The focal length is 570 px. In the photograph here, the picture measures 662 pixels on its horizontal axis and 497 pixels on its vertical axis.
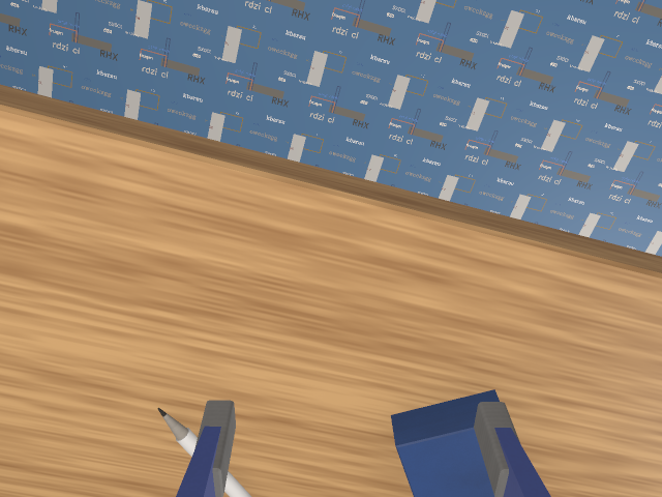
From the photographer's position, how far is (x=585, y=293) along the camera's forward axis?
292mm

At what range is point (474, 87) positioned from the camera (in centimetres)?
104.2

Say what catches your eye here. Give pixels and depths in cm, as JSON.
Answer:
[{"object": "box", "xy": [443, 448], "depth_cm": 30.6}, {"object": "pen", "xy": [188, 445], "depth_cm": 32.3}]

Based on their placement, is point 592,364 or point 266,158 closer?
point 266,158

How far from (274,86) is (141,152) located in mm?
819

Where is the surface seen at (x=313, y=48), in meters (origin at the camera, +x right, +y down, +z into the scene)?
(-0.030, -0.352, 1.006)

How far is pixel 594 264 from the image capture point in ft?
0.93

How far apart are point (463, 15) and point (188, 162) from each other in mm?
865

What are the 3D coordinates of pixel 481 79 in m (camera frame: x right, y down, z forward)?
(0.272, -0.306, 1.035)

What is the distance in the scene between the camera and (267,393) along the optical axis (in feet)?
1.05

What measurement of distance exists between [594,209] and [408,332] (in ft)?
3.26

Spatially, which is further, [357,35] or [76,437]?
[357,35]

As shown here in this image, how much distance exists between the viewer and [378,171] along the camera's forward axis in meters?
1.11

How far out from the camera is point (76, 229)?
0.891 ft

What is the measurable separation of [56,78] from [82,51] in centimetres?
7.1

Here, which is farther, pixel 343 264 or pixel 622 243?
pixel 622 243

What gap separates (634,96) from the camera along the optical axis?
1054 millimetres

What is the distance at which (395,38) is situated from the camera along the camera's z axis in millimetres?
1001
